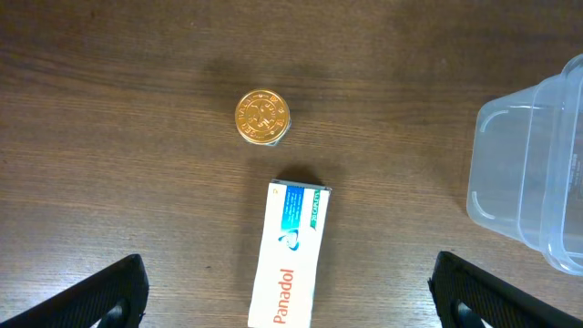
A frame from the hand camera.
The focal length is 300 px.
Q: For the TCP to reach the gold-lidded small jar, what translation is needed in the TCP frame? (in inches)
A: Left 0.9 inches / up 0.5 inches / forward 5.4 inches.
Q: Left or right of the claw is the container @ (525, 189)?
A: Right.
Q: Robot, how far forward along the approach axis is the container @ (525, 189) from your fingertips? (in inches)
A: 4.1 inches.
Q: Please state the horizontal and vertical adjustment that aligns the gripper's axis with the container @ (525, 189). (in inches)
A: Right 6.4 inches / down 1.3 inches.
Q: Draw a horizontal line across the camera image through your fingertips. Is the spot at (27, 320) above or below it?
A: Below.
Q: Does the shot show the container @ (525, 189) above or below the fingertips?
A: Above.
